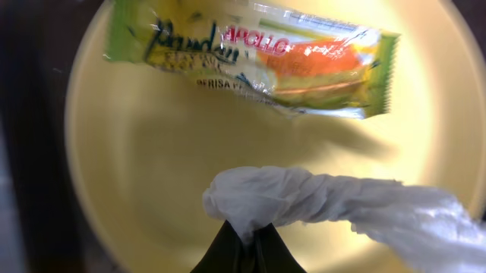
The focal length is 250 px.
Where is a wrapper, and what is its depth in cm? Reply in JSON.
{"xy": [304, 61], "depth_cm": 11.8}
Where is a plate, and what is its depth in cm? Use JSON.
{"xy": [159, 132], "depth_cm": 12.3}
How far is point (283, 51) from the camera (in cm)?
11.7
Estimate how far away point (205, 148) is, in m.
0.124
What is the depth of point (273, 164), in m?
0.124
